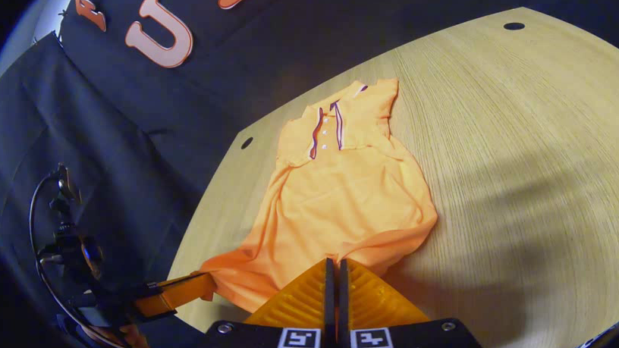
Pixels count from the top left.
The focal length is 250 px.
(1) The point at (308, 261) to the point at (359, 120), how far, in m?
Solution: 0.255m
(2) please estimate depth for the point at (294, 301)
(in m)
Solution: 0.102m
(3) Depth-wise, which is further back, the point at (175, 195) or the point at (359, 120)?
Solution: The point at (175, 195)
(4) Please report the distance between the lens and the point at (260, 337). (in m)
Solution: 0.066m
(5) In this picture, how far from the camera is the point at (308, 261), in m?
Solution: 0.258m
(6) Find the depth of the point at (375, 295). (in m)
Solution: 0.102m
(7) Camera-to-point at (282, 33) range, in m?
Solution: 0.550m
